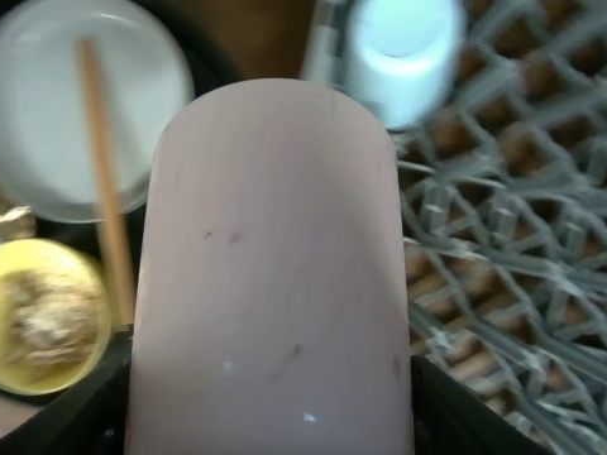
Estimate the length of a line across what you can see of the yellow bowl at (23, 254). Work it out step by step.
Real span ≈ 12.0 cm
Edges: (16, 392), (59, 244)
Apparent span = √((59 - 16)² + (392 - 244)²) = 154 px
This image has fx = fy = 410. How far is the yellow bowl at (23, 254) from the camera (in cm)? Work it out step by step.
Distance = focal length × real span / apparent span = 410 × 12.0 / 154 = 31.9 cm
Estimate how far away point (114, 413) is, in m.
0.084
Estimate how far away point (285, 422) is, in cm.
6.7
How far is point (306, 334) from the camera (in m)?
0.072
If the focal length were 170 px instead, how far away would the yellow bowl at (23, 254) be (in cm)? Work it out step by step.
Distance = focal length × real span / apparent span = 170 × 12.0 / 154 = 13.2 cm
